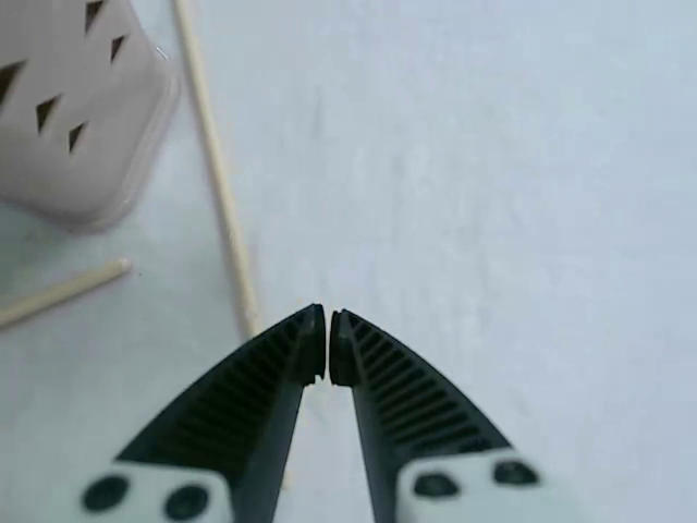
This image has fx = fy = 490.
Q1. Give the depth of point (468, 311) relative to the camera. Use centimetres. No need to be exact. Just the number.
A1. 19

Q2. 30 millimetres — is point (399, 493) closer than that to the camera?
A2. No.

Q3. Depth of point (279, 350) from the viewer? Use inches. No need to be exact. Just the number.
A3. 5

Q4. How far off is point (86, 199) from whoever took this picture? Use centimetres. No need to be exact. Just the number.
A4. 16

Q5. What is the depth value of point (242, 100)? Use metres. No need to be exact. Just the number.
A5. 0.19

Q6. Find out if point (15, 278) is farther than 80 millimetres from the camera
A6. Yes.

